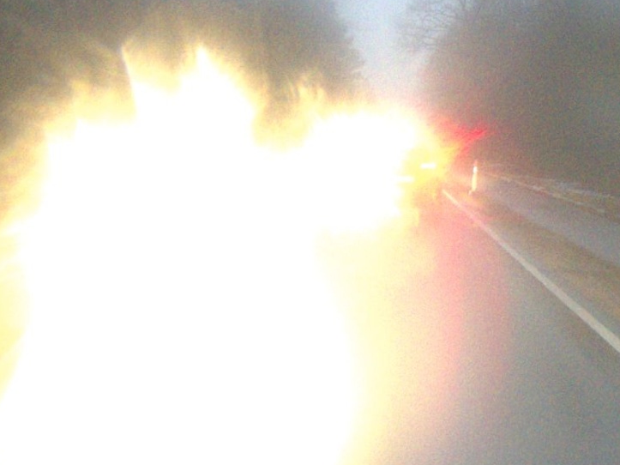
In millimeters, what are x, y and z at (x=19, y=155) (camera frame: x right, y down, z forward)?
(-7846, -2003, 38297)

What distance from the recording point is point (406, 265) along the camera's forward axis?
28667mm

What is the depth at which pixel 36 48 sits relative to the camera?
4905 cm

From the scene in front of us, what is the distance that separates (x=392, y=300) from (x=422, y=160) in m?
2.83

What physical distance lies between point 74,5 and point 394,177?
77.5ft

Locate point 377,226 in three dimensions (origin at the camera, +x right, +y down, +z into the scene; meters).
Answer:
(1.41, -0.12, 28.73)

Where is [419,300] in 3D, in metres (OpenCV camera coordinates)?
(2.27, 1.34, 28.59)

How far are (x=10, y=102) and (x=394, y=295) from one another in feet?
47.8

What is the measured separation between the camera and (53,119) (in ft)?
160

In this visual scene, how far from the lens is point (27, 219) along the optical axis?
38670mm

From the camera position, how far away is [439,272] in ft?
93.6

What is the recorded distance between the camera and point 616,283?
1674 centimetres

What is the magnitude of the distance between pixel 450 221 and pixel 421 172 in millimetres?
1144

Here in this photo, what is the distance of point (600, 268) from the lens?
18.0 m

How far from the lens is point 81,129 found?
1917 inches

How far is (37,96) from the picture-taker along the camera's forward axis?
48.7 meters

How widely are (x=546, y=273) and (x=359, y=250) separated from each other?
11.9m
